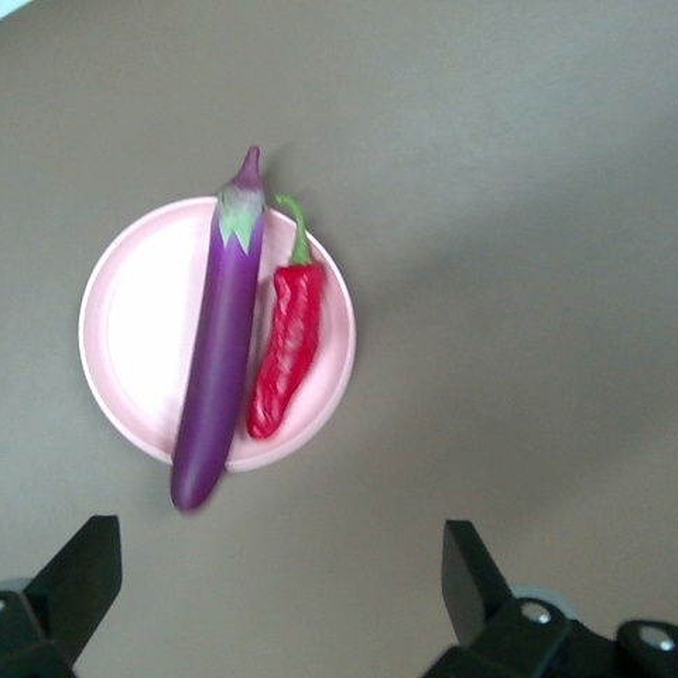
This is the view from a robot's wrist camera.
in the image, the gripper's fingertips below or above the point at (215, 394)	below
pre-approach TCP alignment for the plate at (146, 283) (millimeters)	left by 118, up by 87
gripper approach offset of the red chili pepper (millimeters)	229
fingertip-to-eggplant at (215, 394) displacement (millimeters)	left by 59, up by 11, forward by 206
